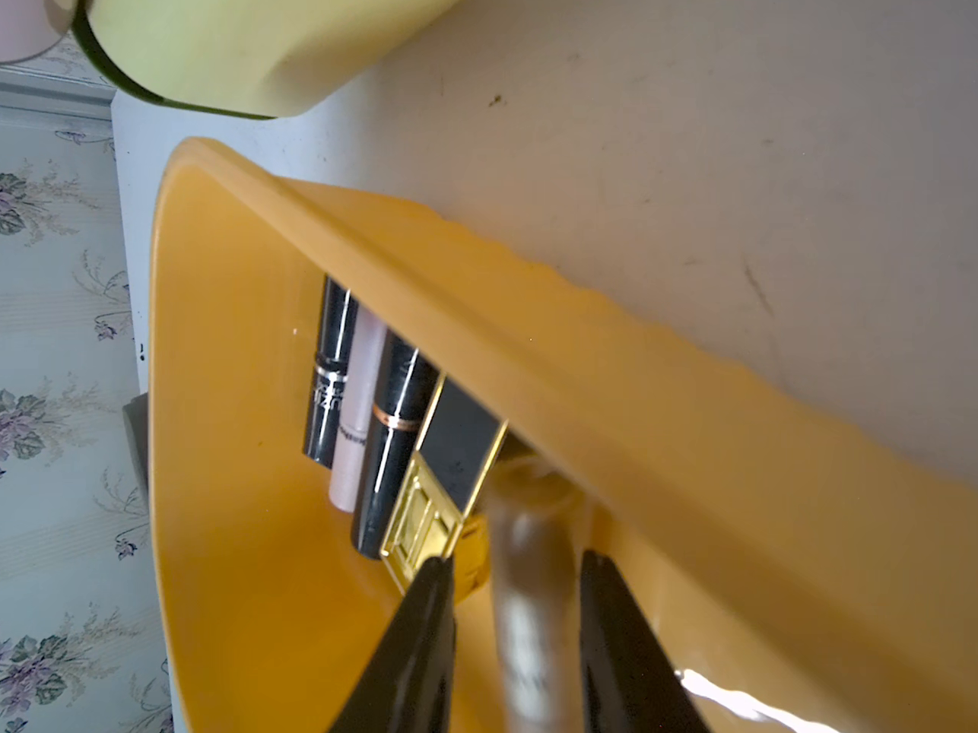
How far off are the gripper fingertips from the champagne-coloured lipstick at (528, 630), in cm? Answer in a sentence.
The champagne-coloured lipstick at (528, 630) is located 2.1 cm from the end effector's fingertips.
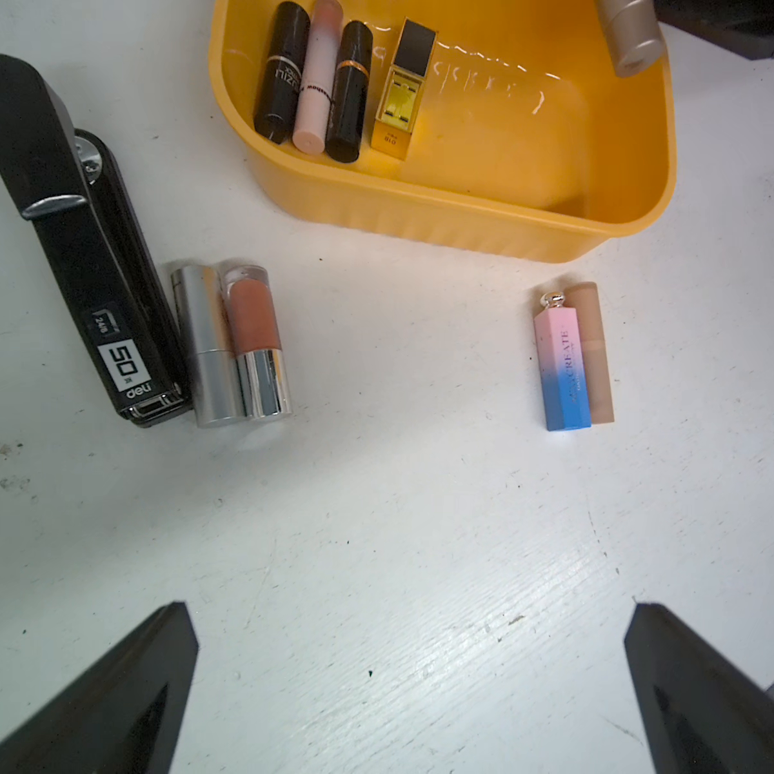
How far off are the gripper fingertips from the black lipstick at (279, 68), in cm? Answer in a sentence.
The black lipstick at (279, 68) is located 27.1 cm from the end effector's fingertips.
